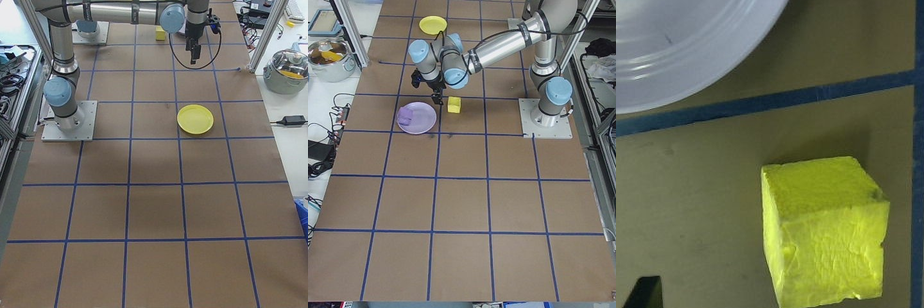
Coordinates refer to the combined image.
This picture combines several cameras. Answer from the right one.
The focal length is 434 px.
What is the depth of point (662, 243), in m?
0.277
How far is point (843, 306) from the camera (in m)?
0.323
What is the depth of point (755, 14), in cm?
21.8
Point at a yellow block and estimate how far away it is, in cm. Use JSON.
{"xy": [824, 244], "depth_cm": 22.6}
